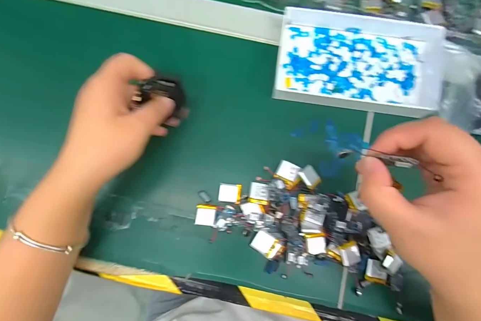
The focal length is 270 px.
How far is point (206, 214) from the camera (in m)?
0.292
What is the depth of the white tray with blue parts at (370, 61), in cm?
30.9
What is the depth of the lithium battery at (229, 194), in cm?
29.7
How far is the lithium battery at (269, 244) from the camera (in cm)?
28.7
